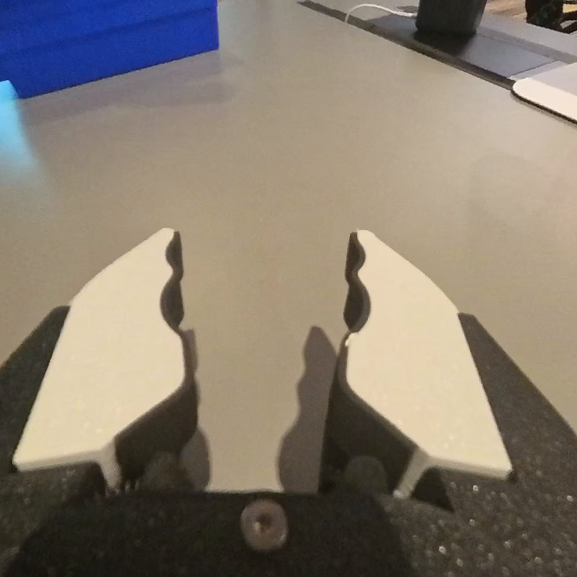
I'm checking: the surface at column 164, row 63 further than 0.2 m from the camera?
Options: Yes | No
Yes
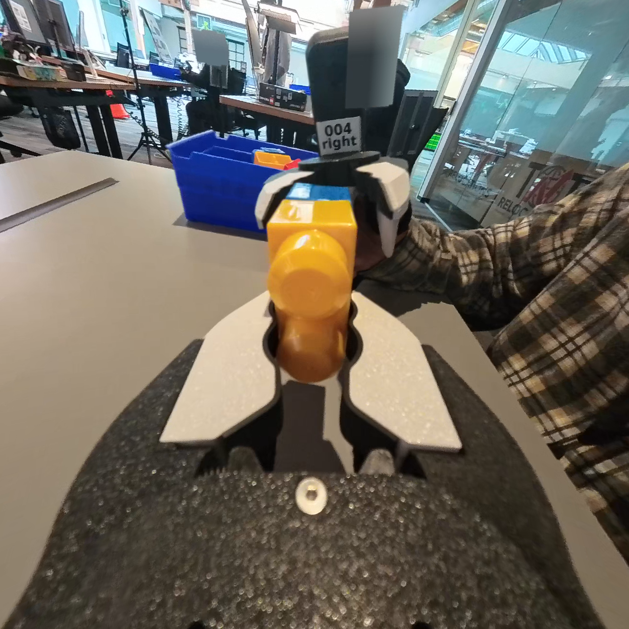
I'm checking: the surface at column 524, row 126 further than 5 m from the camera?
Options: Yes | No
No
